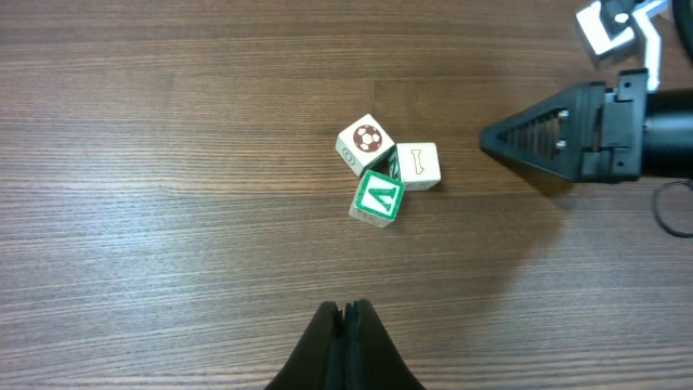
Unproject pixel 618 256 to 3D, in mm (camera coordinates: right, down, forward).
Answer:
(226, 50, 289)

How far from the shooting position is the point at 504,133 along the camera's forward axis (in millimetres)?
277

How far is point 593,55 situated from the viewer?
237mm

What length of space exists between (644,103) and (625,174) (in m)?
0.042

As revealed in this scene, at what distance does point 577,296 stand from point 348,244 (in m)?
0.188

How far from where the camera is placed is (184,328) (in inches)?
9.33

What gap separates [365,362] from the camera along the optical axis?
0.202 feet

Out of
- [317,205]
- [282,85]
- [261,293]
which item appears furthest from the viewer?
[282,85]

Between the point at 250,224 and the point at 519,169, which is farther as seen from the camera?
the point at 519,169

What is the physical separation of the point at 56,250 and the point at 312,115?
0.205 meters

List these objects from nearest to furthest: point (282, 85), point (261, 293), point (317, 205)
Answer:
point (261, 293) → point (317, 205) → point (282, 85)

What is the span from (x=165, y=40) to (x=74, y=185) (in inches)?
5.28

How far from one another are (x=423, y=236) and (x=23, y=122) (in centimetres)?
31.1

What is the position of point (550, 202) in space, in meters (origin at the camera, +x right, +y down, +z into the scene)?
(0.171, 0.005, 0.294)

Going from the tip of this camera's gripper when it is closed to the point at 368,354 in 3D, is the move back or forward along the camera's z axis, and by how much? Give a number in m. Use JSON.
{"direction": "back", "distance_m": 0.031}

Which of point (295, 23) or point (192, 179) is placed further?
point (295, 23)

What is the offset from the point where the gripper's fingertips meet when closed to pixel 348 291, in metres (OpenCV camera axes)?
(0.002, 0.036, 0.161)

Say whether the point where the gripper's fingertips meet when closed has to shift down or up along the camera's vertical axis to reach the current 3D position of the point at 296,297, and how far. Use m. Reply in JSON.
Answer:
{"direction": "down", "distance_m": 0.039}

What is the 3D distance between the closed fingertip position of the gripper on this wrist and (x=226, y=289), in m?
0.175

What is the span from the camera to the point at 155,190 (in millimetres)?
256

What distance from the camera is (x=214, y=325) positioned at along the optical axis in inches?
9.44

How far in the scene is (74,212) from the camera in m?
0.246

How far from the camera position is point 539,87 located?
32.1 centimetres

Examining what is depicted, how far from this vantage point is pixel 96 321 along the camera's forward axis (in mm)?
231

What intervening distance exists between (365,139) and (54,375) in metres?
0.255

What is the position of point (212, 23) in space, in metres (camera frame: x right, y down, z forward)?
(-0.114, -0.146, 0.295)
